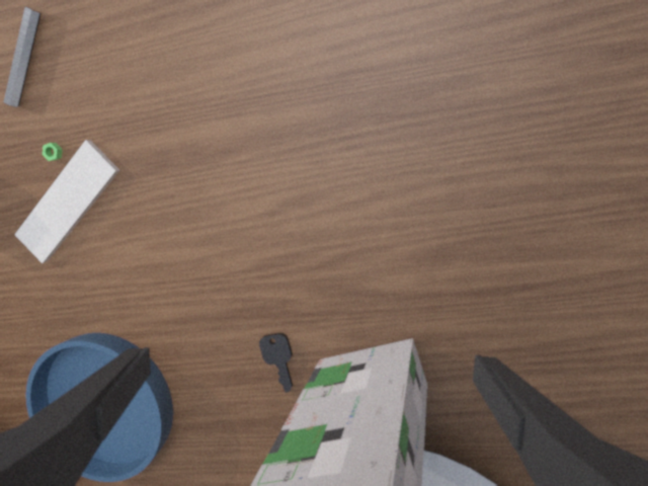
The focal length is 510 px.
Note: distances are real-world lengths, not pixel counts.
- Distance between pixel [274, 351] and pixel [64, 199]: 16.1cm
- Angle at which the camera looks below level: 73°
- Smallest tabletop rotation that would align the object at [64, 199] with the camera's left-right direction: 46°
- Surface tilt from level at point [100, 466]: 86°
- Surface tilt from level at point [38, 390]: 88°
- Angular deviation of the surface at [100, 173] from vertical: 90°
